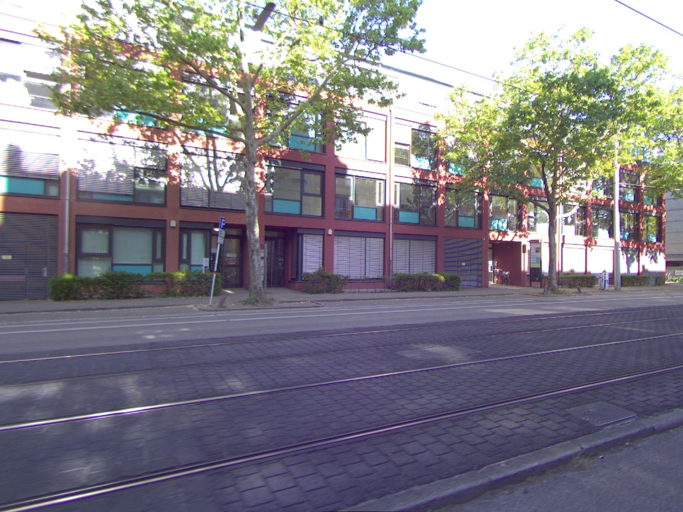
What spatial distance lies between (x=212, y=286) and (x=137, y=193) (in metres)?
5.07

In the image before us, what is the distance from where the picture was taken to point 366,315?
37.5 feet

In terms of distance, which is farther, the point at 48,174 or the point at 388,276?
the point at 388,276

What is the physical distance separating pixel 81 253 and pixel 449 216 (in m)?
22.0

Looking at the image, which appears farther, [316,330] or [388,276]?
[388,276]

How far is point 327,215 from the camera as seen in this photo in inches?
868

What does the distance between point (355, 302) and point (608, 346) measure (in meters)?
10.1

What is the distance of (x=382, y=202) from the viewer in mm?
23795

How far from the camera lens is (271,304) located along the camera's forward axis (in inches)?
580

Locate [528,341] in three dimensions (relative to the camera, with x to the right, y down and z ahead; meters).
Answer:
(3.18, 1.40, 6.94)

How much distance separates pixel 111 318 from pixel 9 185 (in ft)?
31.4

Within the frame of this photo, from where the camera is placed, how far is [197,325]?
9.61m

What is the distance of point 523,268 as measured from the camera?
2896 cm

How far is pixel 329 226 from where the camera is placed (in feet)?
72.2

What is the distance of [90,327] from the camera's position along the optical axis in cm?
941

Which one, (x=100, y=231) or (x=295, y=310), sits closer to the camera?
(x=295, y=310)

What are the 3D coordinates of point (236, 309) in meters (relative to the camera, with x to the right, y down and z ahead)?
(-3.17, 1.59, 12.99)

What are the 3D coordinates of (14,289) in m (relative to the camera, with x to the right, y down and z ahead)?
(-12.16, 1.20, 16.42)

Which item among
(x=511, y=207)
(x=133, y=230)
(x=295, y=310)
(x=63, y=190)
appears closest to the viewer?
(x=295, y=310)

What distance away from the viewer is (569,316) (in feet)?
34.1

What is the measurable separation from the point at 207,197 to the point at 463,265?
52.0ft

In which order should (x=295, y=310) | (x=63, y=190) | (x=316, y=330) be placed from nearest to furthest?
(x=316, y=330)
(x=295, y=310)
(x=63, y=190)

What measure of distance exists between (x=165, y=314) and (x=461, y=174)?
52.9 feet
